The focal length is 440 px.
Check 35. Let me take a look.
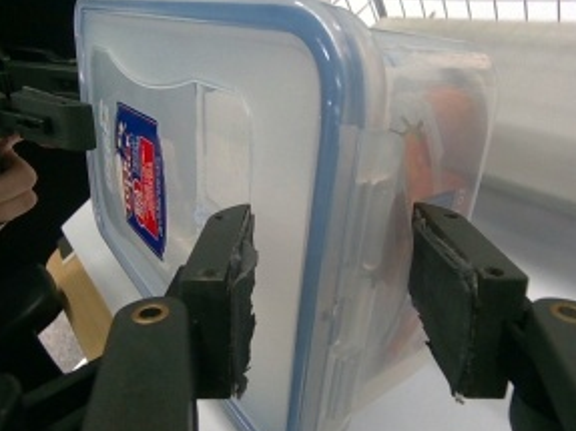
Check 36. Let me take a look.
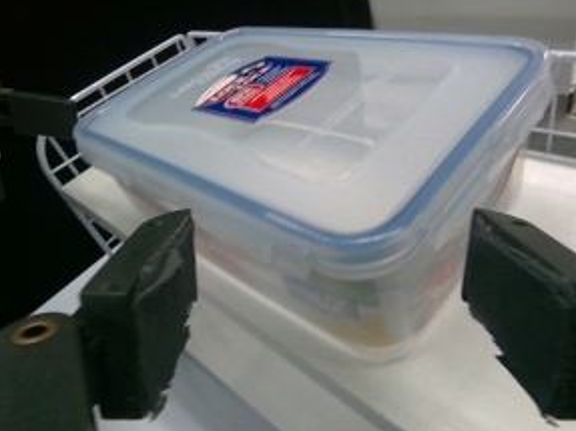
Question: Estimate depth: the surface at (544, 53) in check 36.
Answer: The depth is 0.153 m.

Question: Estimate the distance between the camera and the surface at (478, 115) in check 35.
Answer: The camera is 0.125 m from the surface at (478, 115) in check 35.

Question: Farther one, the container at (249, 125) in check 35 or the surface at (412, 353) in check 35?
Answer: That's the surface at (412, 353) in check 35.

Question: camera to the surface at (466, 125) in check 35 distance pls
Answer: Depth: 0.119 m.

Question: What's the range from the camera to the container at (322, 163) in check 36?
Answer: Somewhere near 0.139 m.

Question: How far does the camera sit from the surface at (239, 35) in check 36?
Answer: Looks like 0.261 m.

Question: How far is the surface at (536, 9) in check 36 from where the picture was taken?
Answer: The surface at (536, 9) in check 36 sits about 1.377 m away.

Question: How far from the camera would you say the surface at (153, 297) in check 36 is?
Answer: Estimated at 0.078 m.

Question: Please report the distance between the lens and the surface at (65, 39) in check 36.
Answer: I'd say 0.995 m.

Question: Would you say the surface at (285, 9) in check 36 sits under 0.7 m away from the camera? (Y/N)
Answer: N

